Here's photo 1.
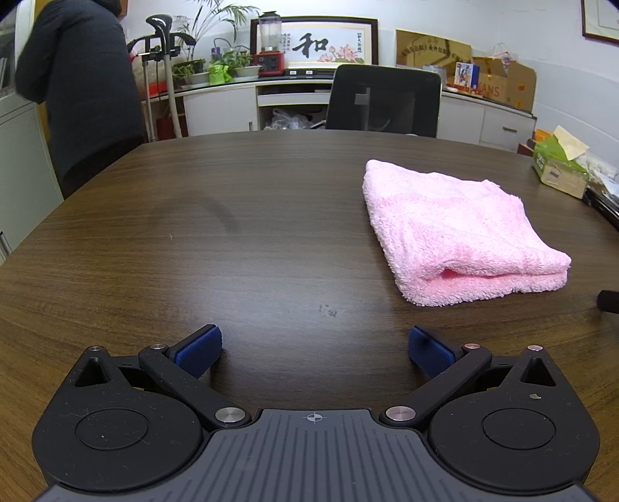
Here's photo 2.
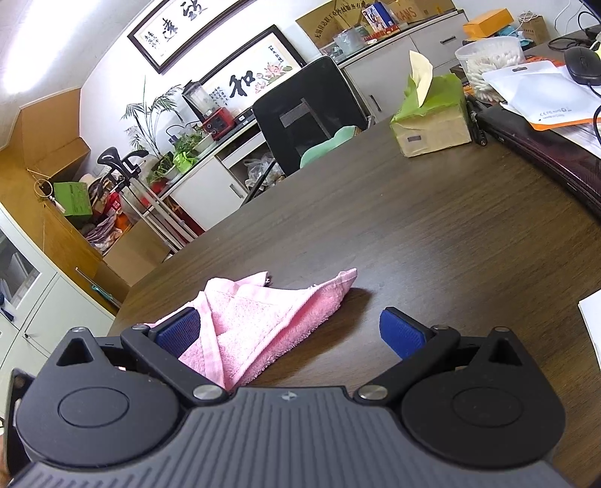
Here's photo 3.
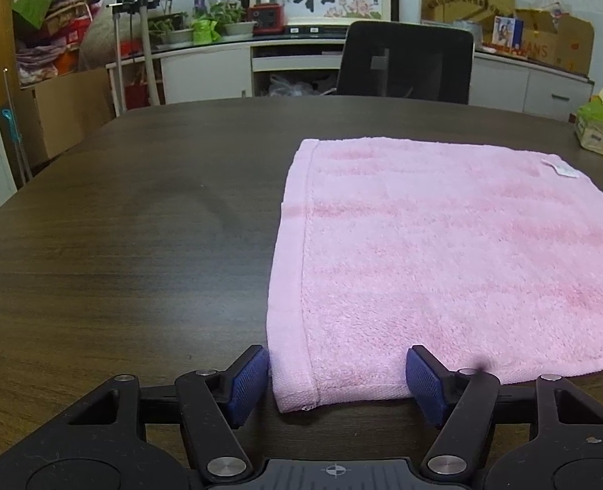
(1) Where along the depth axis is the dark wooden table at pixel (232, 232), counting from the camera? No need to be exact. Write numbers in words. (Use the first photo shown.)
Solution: Nine inches.
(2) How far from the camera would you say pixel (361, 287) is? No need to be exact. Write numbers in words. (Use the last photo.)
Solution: Eight inches.
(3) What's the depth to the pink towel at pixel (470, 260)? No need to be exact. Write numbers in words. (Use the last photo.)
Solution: Nine inches.
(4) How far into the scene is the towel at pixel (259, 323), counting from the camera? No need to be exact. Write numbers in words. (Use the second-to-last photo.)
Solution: Ten inches.
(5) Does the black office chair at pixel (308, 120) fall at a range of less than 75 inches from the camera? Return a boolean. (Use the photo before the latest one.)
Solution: True
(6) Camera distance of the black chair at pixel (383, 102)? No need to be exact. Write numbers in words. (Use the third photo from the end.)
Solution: Thirty-nine inches.
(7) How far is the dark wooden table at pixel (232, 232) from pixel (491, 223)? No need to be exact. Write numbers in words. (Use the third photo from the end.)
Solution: Nine inches.
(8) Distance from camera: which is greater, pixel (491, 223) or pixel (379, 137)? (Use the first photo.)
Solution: Pixel (379, 137).
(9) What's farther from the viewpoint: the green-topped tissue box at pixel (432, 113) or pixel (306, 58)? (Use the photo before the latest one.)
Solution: Pixel (306, 58).
